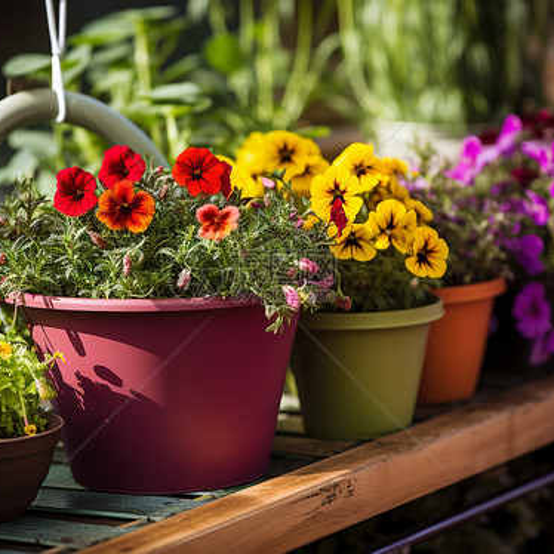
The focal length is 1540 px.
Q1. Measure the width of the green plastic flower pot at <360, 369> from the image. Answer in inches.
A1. Roughly 6.1 inches.

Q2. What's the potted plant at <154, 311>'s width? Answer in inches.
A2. Roughly 13.3 inches.

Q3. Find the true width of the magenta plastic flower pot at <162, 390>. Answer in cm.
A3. Roughly 23.8 centimetres.

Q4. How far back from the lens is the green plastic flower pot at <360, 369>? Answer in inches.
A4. Roughly 63.6 inches.

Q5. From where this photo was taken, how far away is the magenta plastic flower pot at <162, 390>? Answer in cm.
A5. Roughly 142.7 centimetres.

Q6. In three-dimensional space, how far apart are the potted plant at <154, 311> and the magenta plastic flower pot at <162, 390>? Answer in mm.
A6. Roughly 80 millimetres.

